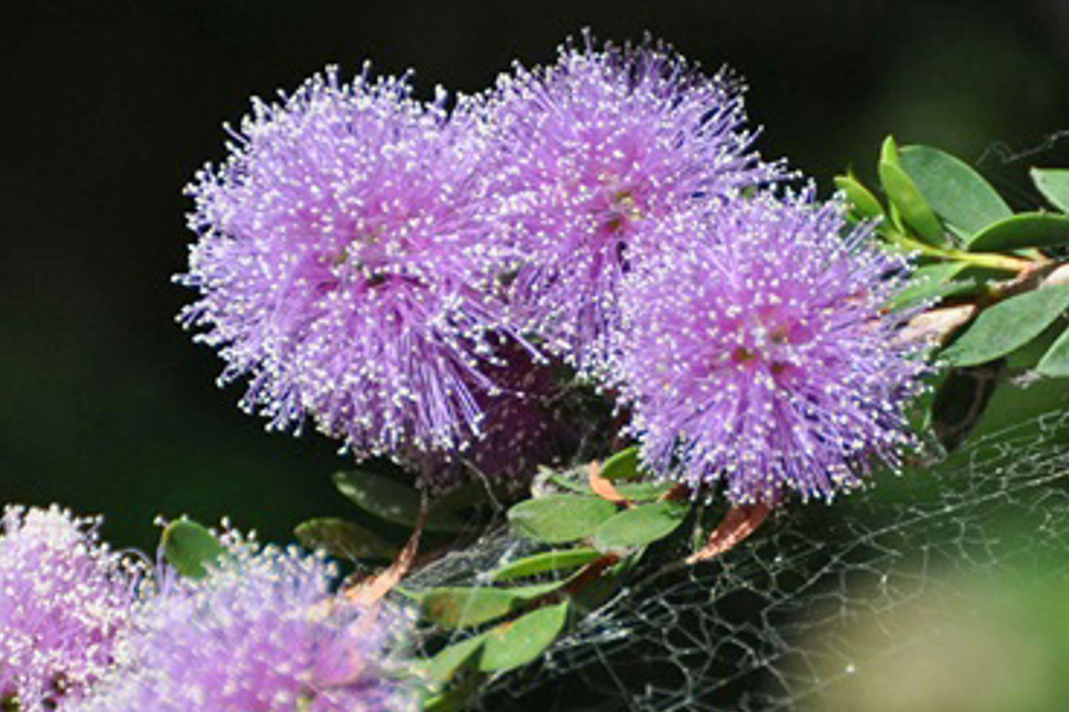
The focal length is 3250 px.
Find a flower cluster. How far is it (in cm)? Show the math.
Position in the image: (550, 280)
Opposite edges: (196, 216), (922, 361)
Span in pixels = √((922 − 196)² + (361 − 216)²) = 740 px
Real span ≈ 6.3 cm
Distance = focal length × real span / span in pixels = 3250 × 6.3 / 740 = 27.7 cm
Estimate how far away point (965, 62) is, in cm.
40.4
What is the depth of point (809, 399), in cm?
27.0
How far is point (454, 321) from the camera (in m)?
0.276
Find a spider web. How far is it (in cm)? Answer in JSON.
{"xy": [960, 507], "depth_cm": 32.2}
